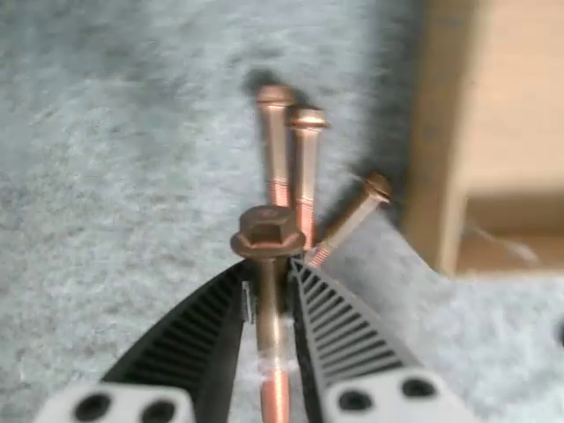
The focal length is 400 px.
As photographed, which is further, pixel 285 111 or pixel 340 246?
pixel 340 246

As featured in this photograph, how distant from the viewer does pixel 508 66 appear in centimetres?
20.1

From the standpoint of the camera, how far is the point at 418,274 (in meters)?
0.230

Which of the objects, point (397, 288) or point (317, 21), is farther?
point (397, 288)

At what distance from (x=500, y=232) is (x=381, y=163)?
0.263 feet

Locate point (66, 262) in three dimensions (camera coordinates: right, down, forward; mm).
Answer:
(-118, 28, 219)

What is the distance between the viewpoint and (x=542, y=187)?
0.718 ft

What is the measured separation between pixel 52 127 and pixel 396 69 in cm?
17.6

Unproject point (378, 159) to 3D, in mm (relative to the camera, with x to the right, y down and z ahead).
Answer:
(52, -27, 212)

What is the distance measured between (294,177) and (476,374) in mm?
171

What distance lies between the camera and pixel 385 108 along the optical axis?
0.206 metres

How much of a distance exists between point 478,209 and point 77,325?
0.236m

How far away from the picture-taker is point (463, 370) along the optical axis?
0.813ft

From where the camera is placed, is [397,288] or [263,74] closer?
[263,74]

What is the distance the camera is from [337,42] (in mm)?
196

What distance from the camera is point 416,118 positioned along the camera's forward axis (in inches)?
7.86

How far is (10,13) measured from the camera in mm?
187
